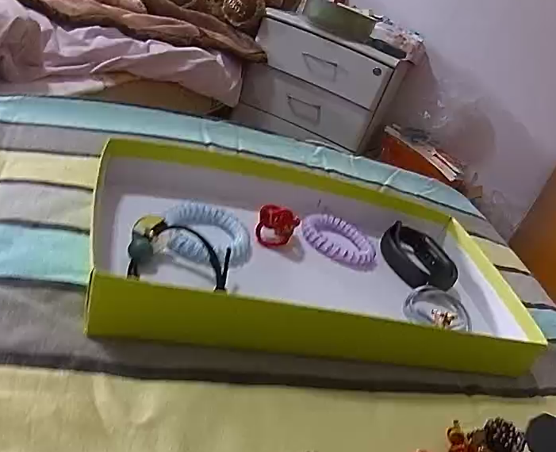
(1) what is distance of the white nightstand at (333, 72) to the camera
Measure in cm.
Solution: Around 133.3 cm.
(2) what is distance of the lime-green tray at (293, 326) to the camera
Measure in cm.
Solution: Around 21.7 cm.
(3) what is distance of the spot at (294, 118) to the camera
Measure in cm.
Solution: Around 143.1 cm.
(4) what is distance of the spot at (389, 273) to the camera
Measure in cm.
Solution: Around 33.7 cm.
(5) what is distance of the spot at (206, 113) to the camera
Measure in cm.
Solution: Around 138.3 cm.
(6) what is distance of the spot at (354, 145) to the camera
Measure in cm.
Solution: Around 140.8 cm.
